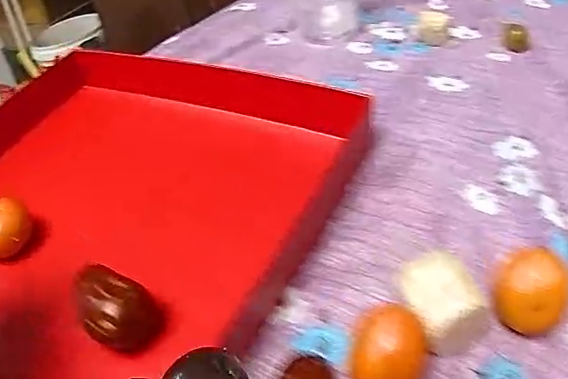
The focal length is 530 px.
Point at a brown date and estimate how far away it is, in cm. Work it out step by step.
Pixel: (120, 315)
Opposite edges: (75, 291), (158, 332)
Apparent span = √((158 - 75)² + (332 - 291)²) = 93 px
Physical span ≈ 4.0 cm
Depth = focal length × physical span / apparent span = 530 × 4.0 / 93 = 22.8 cm
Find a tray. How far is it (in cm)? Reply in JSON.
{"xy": [192, 179], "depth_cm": 29.9}
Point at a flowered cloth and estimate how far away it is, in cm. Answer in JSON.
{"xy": [529, 156], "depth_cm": 26.7}
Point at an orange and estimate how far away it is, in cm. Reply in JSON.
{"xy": [535, 287], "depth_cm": 17.8}
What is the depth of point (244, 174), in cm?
29.6
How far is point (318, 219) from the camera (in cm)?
24.3
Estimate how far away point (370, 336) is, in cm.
18.0
